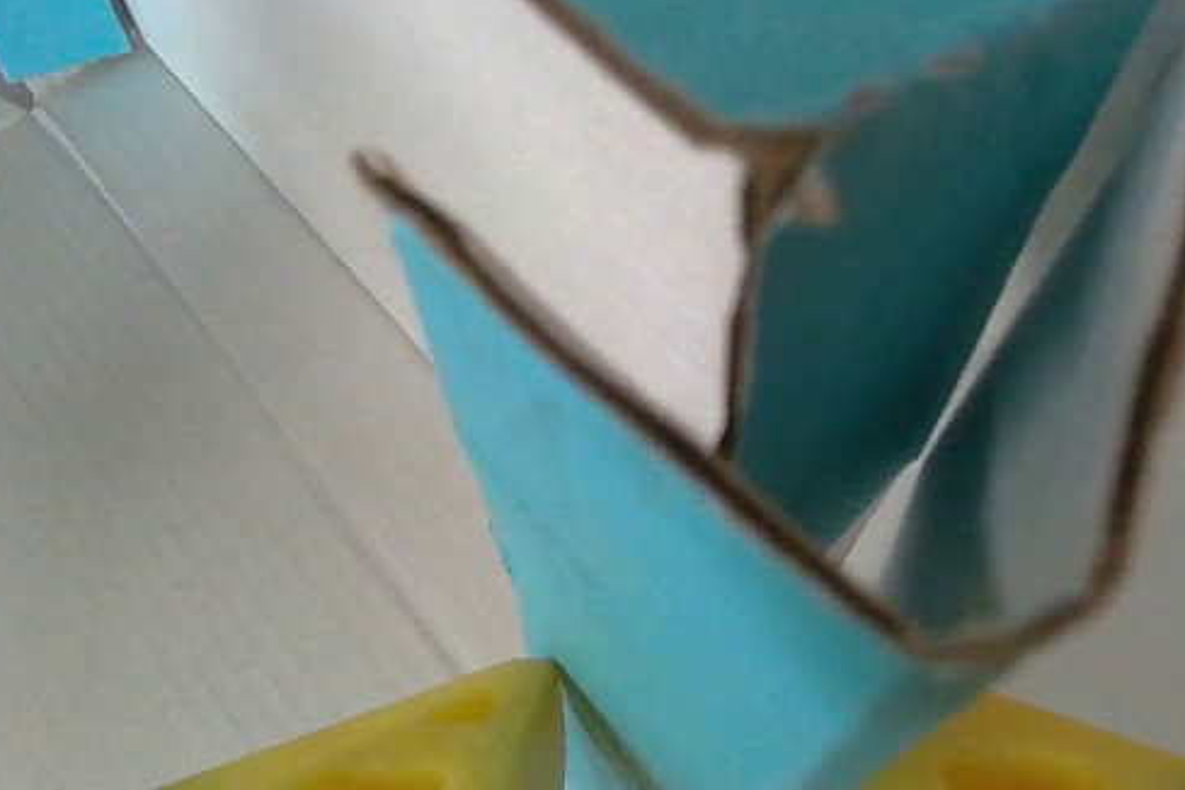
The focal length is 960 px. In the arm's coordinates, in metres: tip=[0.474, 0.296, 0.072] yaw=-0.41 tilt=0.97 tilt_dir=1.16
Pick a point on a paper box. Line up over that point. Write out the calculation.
Paper box: at (793, 112)
Spot straight below the gripper: (686, 707)
Error right in the picture ≈ 0.005 m
Error up in the picture ≈ 0.013 m
Picture right, in the arm's axes = (cos(yaw), sin(yaw)) = (cos(-0.41), sin(-0.41)) = (0.917, -0.399)
Picture up, in the arm's axes = (-sin(yaw), cos(yaw)) = (0.399, 0.917)
Move = error right × picture right + error up × picture up = 0.005 × (0.917, -0.399) + 0.013 × (0.399, 0.917) = (0.010, 0.010) m
Target = tip + move = (0.474, 0.296) + (0.010, 0.010) = (0.484, 0.306) m
Length of the move = √(0.010² + 0.010²) = 0.014 m
Lined up already (within 0.02 m)? 0.014 < 0.02, so yes
